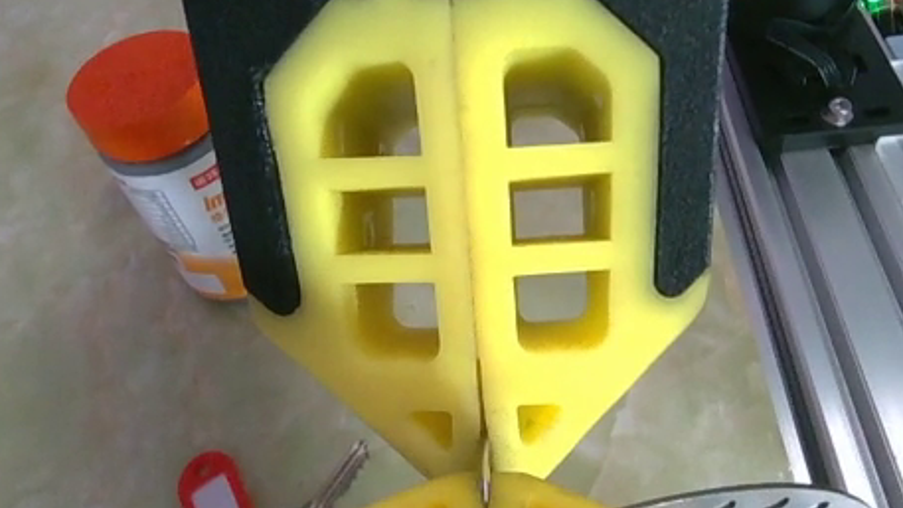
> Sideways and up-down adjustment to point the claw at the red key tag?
Left: 3.8 in; down: 5.9 in.
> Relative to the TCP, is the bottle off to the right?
Nope.
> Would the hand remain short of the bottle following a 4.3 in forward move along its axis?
Yep.
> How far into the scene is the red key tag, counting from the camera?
10.9 in.
